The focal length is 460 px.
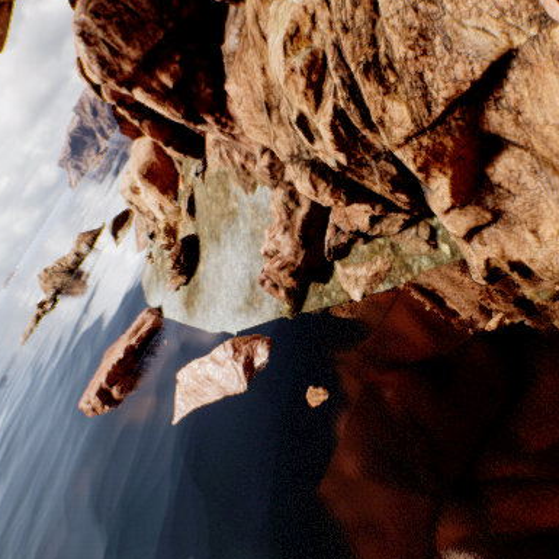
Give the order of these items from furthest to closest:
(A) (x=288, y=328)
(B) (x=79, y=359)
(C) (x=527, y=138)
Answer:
(B) (x=79, y=359)
(A) (x=288, y=328)
(C) (x=527, y=138)

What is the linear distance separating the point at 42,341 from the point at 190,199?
33862mm

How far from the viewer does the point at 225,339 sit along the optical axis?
41.3 feet

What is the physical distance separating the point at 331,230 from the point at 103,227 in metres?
45.4

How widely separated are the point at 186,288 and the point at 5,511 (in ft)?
51.4

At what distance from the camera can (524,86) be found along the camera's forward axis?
4459 mm

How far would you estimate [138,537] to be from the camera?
11.3 m

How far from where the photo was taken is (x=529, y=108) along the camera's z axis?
4537 mm

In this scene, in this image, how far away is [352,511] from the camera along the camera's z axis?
6376 millimetres

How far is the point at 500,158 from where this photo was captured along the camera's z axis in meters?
5.11

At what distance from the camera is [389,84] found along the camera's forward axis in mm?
4988

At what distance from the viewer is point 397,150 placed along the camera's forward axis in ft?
17.0

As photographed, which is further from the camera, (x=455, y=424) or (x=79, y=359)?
(x=79, y=359)

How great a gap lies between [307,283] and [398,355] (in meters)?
3.12

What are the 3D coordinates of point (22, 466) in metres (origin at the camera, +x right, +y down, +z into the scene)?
(-12.41, 9.25, 25.30)

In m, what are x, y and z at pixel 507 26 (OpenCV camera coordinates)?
(2.20, -2.44, 4.18)

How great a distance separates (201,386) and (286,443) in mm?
4015

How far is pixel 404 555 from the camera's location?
17.7 ft

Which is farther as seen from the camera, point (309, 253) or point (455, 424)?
point (309, 253)

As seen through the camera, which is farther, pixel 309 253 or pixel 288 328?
pixel 288 328

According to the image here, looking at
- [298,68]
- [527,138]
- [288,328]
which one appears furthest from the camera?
[288,328]

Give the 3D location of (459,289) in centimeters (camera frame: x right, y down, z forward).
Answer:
(271, 15, 663)

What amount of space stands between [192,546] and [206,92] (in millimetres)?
8480
